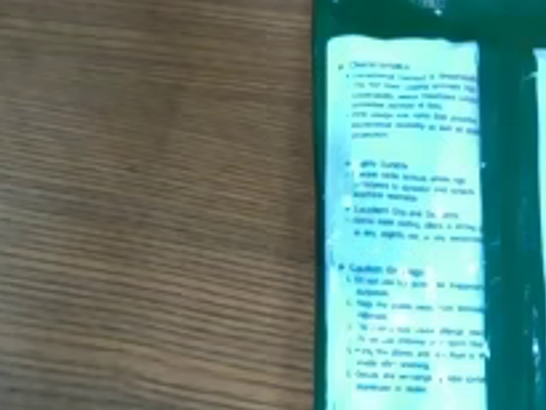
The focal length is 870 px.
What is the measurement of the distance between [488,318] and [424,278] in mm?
23

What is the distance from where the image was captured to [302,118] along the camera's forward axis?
0.29 meters

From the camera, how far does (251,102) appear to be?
0.961ft

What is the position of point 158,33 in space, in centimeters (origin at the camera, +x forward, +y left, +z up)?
(29.6, 4.0, 6.0)

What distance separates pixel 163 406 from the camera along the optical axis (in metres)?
0.27

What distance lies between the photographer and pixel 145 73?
29.1cm

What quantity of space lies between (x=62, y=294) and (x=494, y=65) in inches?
6.27

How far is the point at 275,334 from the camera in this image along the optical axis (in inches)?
10.81

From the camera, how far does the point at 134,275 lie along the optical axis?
274 mm

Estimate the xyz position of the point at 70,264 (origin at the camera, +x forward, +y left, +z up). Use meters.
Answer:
(0.273, 0.063, -0.018)

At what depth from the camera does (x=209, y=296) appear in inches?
10.83

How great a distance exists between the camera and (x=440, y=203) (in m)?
0.28

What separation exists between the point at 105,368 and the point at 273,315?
0.176 feet

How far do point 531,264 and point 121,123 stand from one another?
0.14 metres

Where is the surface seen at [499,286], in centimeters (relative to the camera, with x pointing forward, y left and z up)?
(27.1, -7.0, -2.5)

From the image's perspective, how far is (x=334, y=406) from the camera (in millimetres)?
258

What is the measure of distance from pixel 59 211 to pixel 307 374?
0.09 metres
